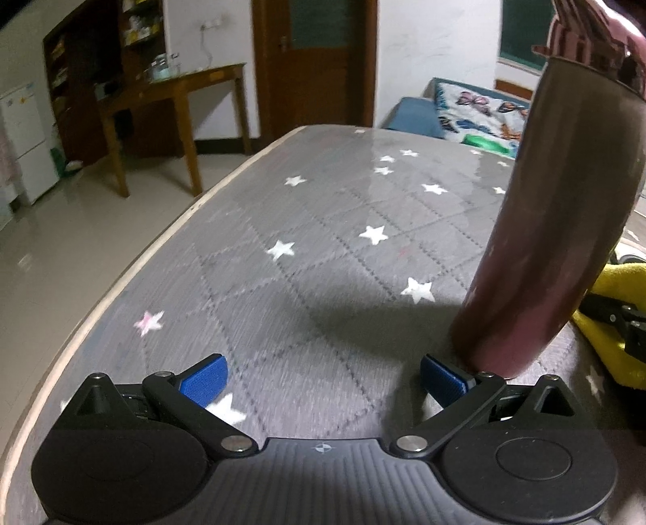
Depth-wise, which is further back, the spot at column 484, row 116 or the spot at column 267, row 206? The spot at column 484, row 116.
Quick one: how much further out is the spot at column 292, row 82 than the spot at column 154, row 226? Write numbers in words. Fifty-four centimetres.
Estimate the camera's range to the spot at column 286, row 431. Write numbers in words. Thirteen centimetres.
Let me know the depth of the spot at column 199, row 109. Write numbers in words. Two hundred thirty-two centimetres.
